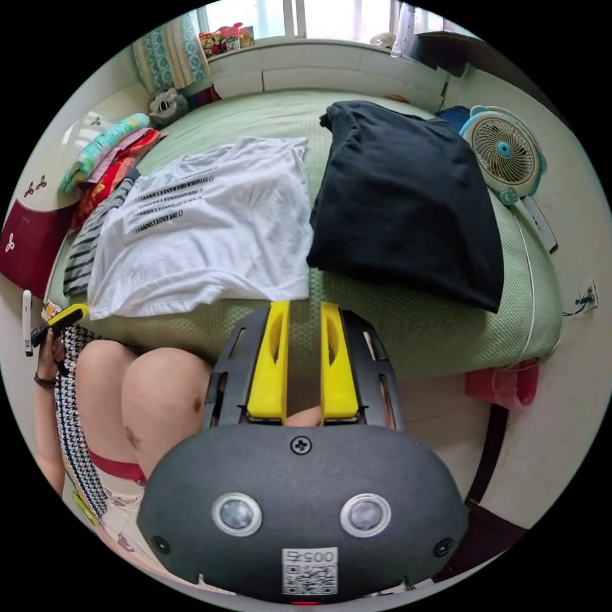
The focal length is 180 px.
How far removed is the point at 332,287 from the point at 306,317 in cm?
4.5

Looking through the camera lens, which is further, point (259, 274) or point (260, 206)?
point (260, 206)

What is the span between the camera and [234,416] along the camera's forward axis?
5.6 centimetres

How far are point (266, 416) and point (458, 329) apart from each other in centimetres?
26.3

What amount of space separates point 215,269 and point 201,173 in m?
0.283

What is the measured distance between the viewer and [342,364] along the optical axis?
7.7 centimetres

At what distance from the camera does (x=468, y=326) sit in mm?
194

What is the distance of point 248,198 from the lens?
25.8 cm

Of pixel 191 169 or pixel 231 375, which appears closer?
pixel 231 375

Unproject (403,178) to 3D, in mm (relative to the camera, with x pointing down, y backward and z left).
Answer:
(-114, -118, -82)

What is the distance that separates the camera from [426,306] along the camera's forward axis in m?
0.195

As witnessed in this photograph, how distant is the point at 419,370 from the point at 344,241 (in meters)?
0.209

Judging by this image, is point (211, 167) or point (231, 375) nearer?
point (231, 375)

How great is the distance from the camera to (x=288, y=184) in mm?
260

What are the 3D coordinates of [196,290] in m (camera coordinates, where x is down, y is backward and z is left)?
(-0.027, -0.219, 0.155)

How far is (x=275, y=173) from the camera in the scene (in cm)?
27.1

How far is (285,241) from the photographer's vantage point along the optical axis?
0.754ft

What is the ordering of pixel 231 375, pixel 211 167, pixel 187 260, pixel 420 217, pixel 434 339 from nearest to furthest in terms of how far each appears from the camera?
pixel 231 375
pixel 420 217
pixel 434 339
pixel 187 260
pixel 211 167

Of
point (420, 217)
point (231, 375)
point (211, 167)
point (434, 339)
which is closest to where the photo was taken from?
point (231, 375)

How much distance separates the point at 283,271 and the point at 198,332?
0.147 meters

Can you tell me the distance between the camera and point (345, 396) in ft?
0.212

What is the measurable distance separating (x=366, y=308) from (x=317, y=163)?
0.289 m

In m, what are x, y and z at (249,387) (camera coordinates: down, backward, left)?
(0.031, -0.067, 0.024)
